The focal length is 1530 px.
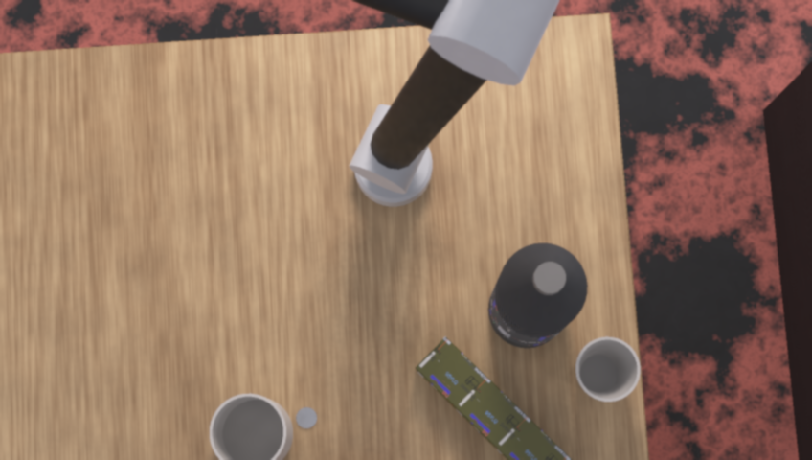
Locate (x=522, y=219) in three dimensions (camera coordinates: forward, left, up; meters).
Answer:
(1.762, -0.134, 0.012)

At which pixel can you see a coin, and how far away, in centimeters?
(306, 418), 172.8 centimeters

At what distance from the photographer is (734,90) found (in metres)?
2.443

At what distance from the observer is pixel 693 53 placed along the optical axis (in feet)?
8.046

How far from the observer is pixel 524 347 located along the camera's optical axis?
172.9 cm

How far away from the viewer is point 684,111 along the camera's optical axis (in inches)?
96.00

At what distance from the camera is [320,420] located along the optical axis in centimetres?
172.9

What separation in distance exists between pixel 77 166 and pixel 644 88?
3.364 ft

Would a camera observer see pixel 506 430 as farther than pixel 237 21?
No

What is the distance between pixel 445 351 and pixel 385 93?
12.33 inches

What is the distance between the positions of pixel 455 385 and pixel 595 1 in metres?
0.977

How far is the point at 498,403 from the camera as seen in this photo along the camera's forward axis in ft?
5.538

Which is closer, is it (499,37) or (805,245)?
(499,37)

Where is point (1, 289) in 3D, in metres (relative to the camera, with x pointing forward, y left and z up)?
(1.754, 0.463, -0.068)

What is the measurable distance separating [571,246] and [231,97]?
43.0 centimetres

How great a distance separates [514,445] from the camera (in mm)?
1681

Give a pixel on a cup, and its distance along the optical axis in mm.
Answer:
(607, 369), 1731 mm

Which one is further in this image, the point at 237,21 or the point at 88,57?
the point at 237,21

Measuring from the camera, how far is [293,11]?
97.14 inches
